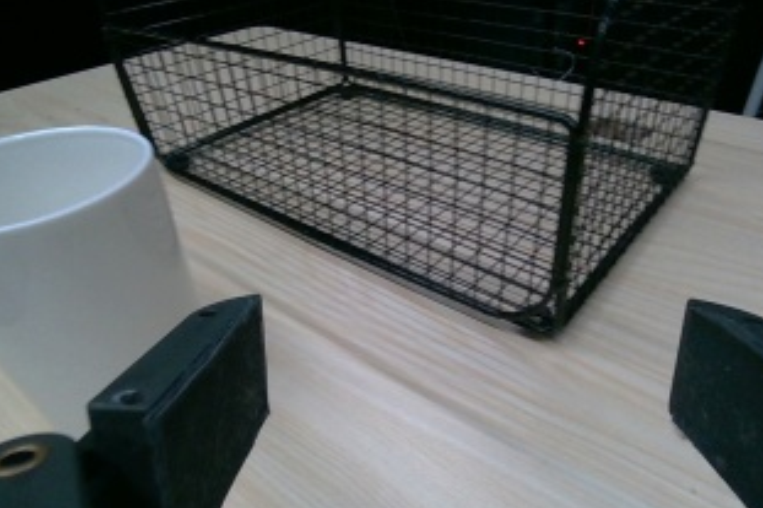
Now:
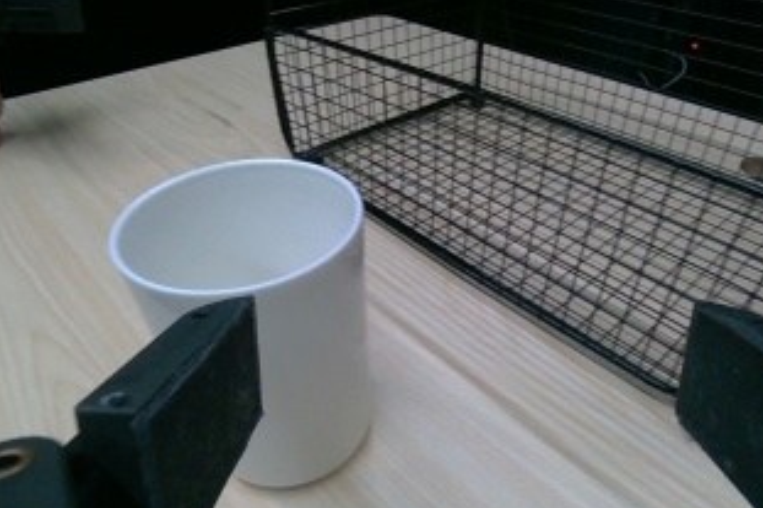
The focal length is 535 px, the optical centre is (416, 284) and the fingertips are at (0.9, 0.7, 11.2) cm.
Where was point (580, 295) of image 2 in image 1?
[429, 247]
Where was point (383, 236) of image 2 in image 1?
[244, 219]
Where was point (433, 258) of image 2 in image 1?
[292, 234]
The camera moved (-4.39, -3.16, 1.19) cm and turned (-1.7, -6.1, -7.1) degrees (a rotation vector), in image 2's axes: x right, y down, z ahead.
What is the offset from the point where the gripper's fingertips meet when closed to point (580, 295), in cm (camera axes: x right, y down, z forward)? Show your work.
Same point in image 1: (429, 247)
Lens distortion: small
Corrected for the turn = (429, 247) rotated by (1.7, 6.1, 7.1) degrees = (492, 236)
Shift in x = 492 − 580 = -88 px
Pixels from centre = 492 − 416 = 76 px
Depth = (focal length × move right − pixels from centre × move ahead) / shift = (535 × (-4.39) − 76 × 1.19) / (-88) = (-2348.65 − 90.44) / (-88) = -2439.09 / (-88) = 27.7 cm
Right of the camera = (x − centre x) × depth / focal length = (580 − 416) × 27.7 / 535 = 8.5 cm
Down from the camera = (y − centre y) × depth / focal length = (295 − 284) × 27.7 / 535 = 0.6 cm
From the fingertips = (right, down, depth) − fingertips = (8.5, 0.6, 27.7) − (0.9, 0.7, 11.2) = (7.6, -0.1, 16.5) cm
Between the fingers? no
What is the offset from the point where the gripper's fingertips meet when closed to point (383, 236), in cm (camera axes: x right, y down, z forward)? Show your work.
Same point in image 1: (244, 219)
Lens distortion: small
Corrected for the turn = (244, 219) rotated by (1.7, 6.1, 7.1) degrees = (314, 188)
Shift in x = 314 − 383 = -69 px
Pixels from centre = 314 − 416 = -102 px
Depth = (focal length × move right − pixels from centre × move ahead) / shift = (535 × (-4.39) − (-102) × 1.19) / (-69) = (-2348.65 − (-121.38)) / (-69) = -2227.27 / (-69) = 32.3 cm
Right of the camera = (x − centre x) × depth / focal length = (383 − 416) × 32.3 / 535 = -2.0 cm
Down from the camera = (y − centre y) × depth / focal length = (236 − 284) × 32.3 / 535 = -2.9 cm
From the fingertips = (right, down, depth) − fingertips = (-2.0, -2.9, 32.3) − (0.9, 0.7, 11.2) = (-2.9, -3.6, 21.1) cm
Between the fingers? no
